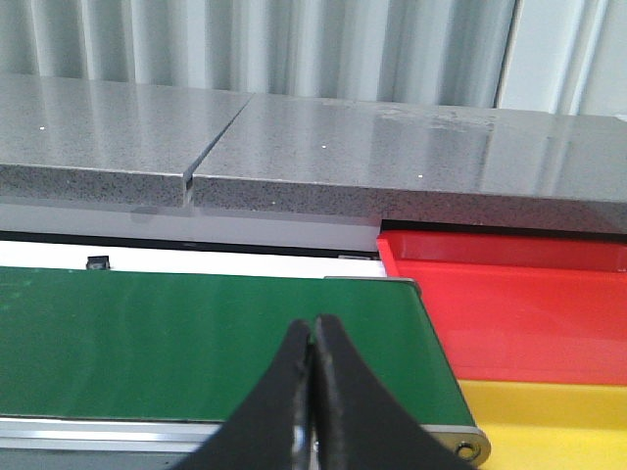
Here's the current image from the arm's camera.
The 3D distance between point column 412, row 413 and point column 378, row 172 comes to thirty-six centimetres.
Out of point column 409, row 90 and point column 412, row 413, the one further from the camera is point column 409, row 90.
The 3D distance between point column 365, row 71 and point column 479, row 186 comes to sixty centimetres.
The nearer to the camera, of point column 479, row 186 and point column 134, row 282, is point column 134, row 282.
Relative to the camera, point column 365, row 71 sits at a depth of one hundred seven centimetres.
